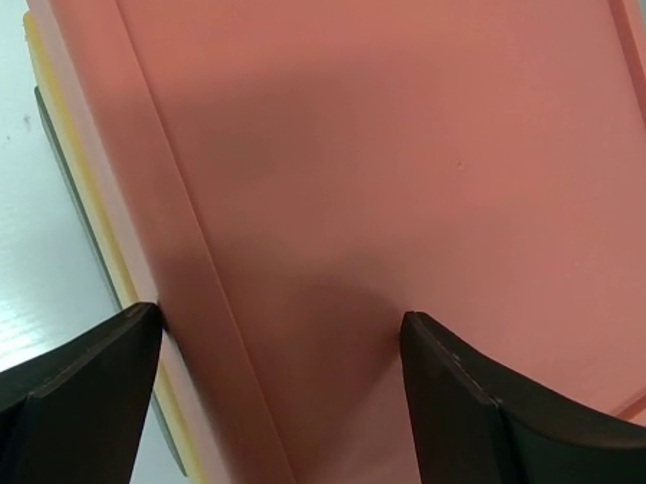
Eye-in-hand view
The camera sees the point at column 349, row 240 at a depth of 14 cm.
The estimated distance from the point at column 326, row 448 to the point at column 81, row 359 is 7 cm.
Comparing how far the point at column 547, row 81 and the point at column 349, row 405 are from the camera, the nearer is the point at column 349, row 405.
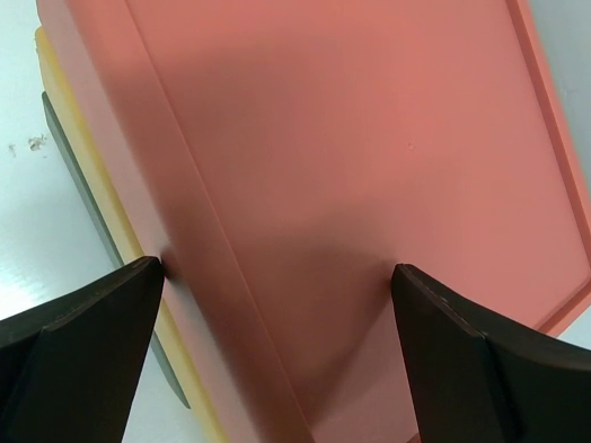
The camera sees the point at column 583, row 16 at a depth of 54 cm.
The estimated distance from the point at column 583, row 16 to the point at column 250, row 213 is 61 cm.
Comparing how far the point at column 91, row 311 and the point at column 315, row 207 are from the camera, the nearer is the point at column 91, row 311.
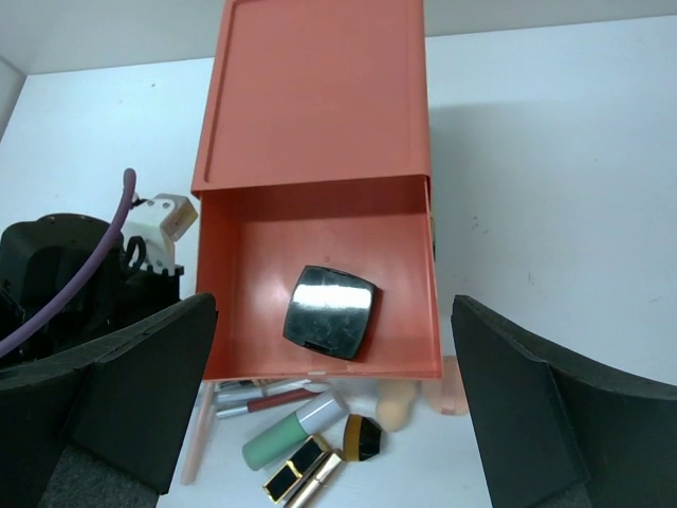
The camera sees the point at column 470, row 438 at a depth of 42 cm.
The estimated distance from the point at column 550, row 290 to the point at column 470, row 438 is 18 cm.
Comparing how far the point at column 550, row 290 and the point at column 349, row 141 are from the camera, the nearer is the point at column 349, row 141.
